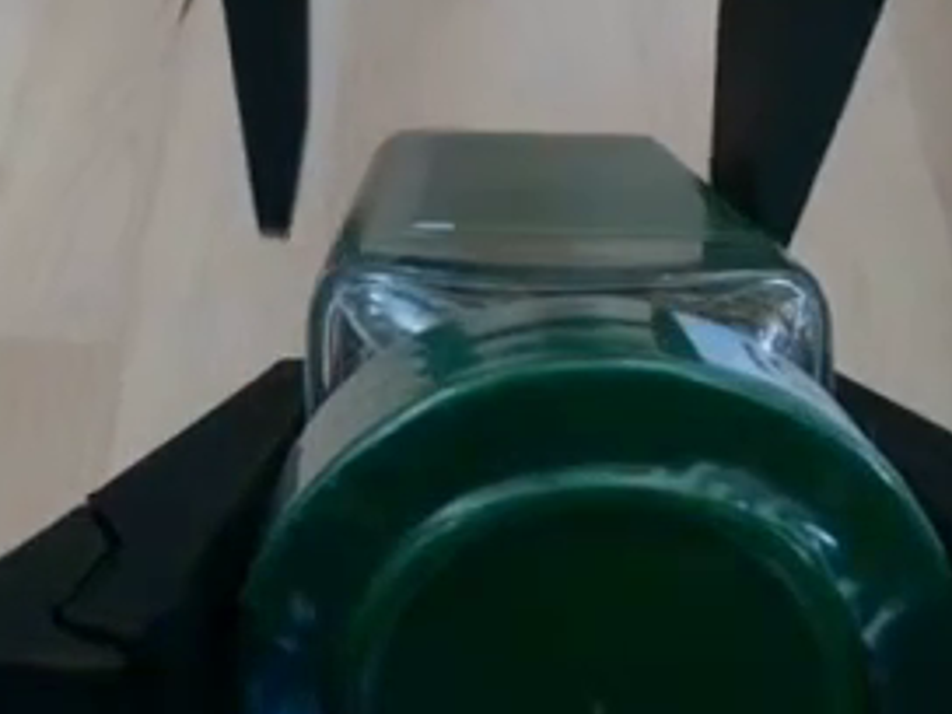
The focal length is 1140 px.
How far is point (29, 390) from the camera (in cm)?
28.1
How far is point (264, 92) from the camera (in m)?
0.127
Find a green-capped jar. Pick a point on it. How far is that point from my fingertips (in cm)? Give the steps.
Where the fingertips would meet: at (559, 413), depth ≈ 10.9 cm
Green-capped jar: at (607, 607), depth ≈ 6.2 cm
Forward = object depth - fingertip depth = 6.2 - 10.9 = -4.7 cm
Right of the fingertips ≈ -0.2 cm
Down from the fingertips ≈ 0.3 cm
Total distance = sqrt(forward^2 + right^2 + down^2) = sqrt((-4.7)^2 + (-0.2)^2 + 0.3^2) = 4.7 cm
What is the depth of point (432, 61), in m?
0.360
